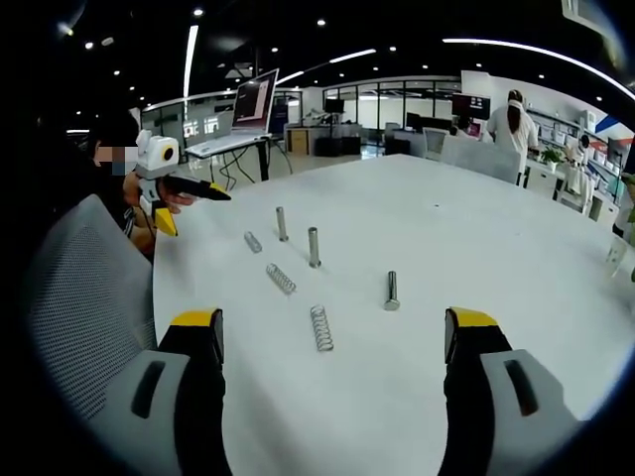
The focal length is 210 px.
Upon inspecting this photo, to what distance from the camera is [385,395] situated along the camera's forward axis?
0.137m

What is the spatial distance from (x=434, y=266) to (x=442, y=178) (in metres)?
0.678

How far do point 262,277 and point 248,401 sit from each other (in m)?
0.188

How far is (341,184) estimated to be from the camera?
0.703m

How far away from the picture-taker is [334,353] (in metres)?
0.184

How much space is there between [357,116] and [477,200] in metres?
5.589

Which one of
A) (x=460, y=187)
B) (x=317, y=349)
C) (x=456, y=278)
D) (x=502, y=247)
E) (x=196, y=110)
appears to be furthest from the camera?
(x=196, y=110)

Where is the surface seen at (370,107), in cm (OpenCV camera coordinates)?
(124.3, -336.6, 505.4)

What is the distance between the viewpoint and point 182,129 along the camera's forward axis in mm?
4423

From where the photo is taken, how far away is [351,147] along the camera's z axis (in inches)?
176.38

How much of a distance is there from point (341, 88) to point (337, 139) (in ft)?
7.834

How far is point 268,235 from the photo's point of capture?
41.4cm

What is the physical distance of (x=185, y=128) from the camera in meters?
4.448

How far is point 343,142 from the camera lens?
4.420 metres

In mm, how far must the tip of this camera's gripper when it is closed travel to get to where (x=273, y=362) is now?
100

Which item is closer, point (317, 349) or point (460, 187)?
point (317, 349)

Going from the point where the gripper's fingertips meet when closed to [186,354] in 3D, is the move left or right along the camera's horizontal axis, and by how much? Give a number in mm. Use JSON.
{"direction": "left", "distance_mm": 62}

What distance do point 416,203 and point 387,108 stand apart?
5.447m

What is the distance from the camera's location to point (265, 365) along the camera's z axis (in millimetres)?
168

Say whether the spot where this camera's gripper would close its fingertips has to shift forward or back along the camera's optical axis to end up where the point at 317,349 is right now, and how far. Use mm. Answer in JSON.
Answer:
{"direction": "forward", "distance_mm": 63}

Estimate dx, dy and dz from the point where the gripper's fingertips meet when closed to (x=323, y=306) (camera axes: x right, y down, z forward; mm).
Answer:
(-6, 33, 120)

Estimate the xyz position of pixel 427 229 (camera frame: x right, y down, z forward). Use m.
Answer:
(0.227, 0.001, 0.434)

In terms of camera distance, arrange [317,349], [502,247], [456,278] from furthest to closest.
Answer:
[502,247], [456,278], [317,349]

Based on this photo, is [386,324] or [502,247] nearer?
[386,324]

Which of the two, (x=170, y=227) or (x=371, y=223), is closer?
(x=170, y=227)

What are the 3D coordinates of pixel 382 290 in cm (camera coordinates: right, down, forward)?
(7.7, 8.2, 26.9)

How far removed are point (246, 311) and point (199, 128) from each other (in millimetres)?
6311
